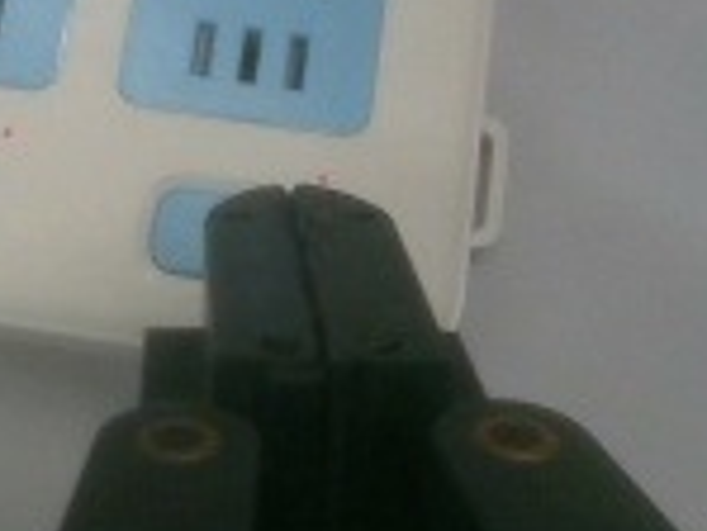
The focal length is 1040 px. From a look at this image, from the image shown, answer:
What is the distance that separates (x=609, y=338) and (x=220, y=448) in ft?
0.349

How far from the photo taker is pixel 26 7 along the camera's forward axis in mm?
134

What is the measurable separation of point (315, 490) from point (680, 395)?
0.101 meters

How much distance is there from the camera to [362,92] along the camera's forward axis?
0.138 metres

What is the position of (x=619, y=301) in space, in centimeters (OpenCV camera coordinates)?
(4.0, 0.5, 16.9)

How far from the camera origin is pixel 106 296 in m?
0.130

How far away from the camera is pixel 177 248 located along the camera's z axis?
0.132m

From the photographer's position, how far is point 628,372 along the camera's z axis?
0.167 meters

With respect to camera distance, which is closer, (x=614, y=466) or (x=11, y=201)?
(x=614, y=466)

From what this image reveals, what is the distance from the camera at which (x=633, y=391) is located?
6.56 inches

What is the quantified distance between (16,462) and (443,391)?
93mm

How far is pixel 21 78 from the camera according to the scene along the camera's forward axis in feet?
0.434

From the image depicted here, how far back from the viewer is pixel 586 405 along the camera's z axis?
0.165 metres

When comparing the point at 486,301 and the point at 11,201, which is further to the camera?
the point at 486,301

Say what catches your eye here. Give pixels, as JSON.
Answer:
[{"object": "blue switch", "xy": [192, 225]}]

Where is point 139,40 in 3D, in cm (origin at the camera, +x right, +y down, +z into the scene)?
(-2.9, -3.0, 13.5)

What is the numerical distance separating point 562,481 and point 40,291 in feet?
0.260
